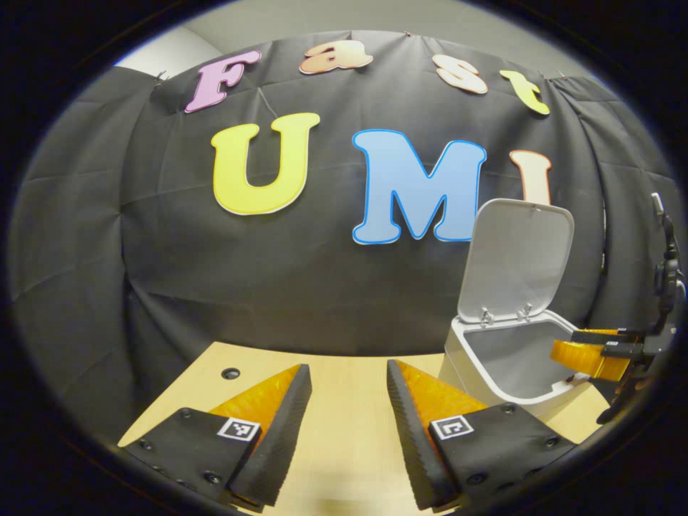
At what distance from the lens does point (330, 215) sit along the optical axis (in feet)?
1.822

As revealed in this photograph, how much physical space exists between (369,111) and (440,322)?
25.86 inches

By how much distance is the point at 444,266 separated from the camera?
52.4cm

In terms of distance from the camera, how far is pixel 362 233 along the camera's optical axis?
537 mm

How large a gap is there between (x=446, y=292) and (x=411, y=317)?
12.1 cm

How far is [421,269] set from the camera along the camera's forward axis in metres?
0.537

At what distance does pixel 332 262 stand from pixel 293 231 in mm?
135

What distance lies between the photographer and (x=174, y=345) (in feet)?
2.299

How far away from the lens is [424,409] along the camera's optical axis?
7.7cm

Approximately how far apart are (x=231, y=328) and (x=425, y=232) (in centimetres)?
66.7

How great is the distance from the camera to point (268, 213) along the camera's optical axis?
568 millimetres

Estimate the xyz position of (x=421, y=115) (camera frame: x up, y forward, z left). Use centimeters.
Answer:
(42.2, 46.7, -19.9)

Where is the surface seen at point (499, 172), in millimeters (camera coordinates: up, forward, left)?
(267, 481, -419)

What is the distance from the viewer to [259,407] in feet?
0.264

